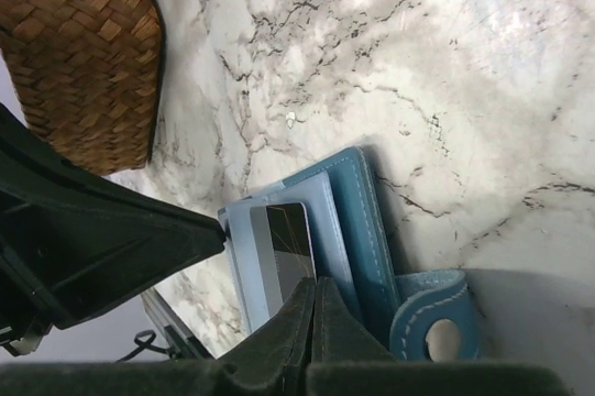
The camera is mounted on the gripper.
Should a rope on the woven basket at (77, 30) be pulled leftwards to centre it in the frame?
no

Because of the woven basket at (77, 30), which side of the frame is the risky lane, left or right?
left

